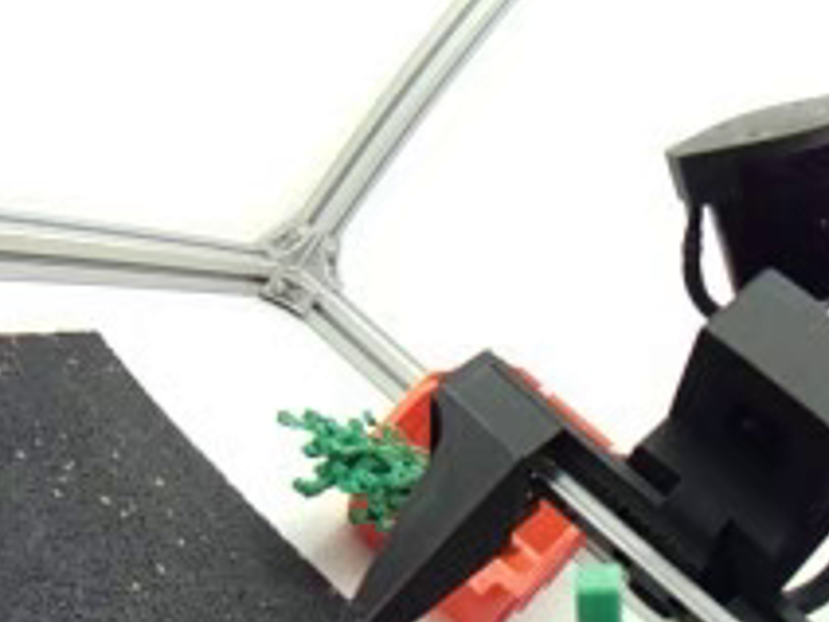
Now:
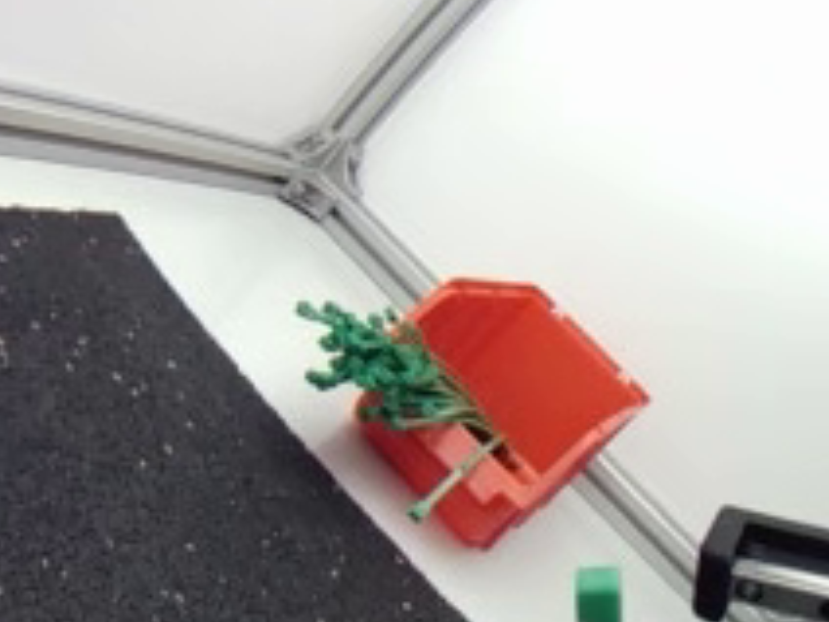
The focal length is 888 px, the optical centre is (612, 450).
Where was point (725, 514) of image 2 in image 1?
moved
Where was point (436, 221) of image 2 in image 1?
[413, 306]
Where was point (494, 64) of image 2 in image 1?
[462, 146]
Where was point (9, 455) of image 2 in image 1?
[3, 589]
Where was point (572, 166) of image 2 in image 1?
[548, 241]
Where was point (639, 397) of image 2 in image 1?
hidden
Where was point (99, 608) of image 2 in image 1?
out of view
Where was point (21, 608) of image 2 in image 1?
out of view
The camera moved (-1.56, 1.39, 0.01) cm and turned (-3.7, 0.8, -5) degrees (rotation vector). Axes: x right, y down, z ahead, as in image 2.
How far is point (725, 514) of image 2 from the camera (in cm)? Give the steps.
Match in image 1: it moved, so can't triangulate
Estimated depth ≈ 20.9 cm
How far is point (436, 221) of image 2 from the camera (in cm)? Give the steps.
Match in image 1: (413, 306)
Lens distortion: too large to triangulate
Estimated depth ≈ 88.5 cm
